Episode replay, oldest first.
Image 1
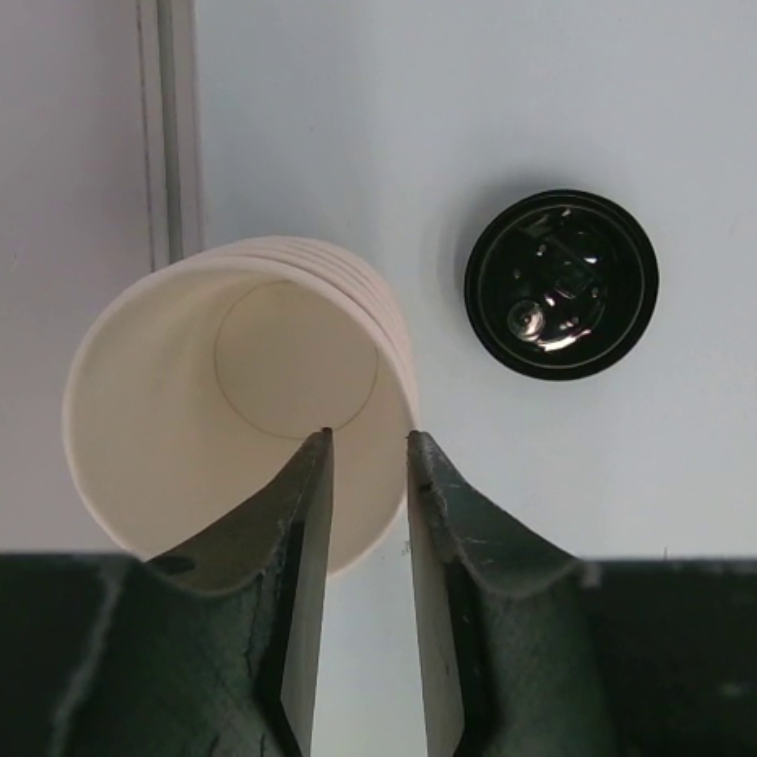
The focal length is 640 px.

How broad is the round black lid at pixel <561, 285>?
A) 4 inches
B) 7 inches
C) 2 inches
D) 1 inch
A
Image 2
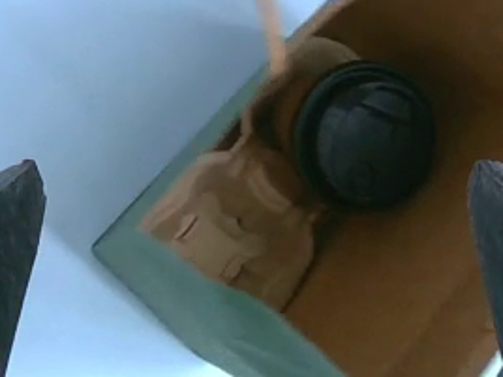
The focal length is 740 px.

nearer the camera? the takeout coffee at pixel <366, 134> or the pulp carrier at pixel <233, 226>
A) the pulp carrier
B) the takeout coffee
B
